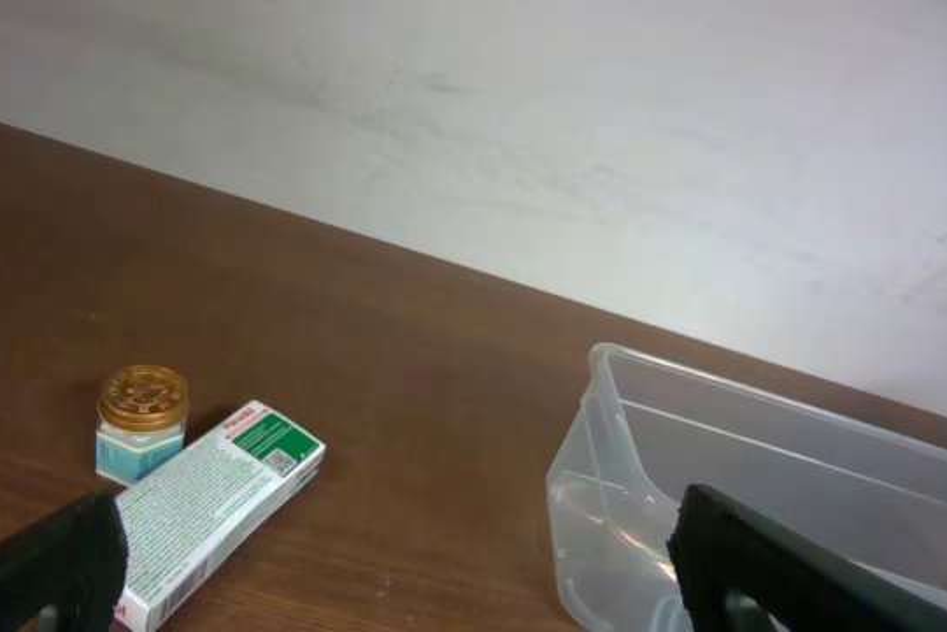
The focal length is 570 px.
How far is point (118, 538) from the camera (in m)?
0.094
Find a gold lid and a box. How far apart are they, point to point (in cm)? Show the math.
Gold lid: pixel (144, 394), depth ≈ 26.7 cm
Box: pixel (195, 508), depth ≈ 24.8 cm
Difference in the image plane ≈ 5.6 cm
Depth difference = 26.7 - 24.8 = 1.9 cm
Straight-line distance = sqrt(difference in the image plane^2 + depth difference^2) = sqrt(5.6^2 + 1.9^2) = 5.9 cm
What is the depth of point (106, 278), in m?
0.427
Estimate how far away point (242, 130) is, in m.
0.601
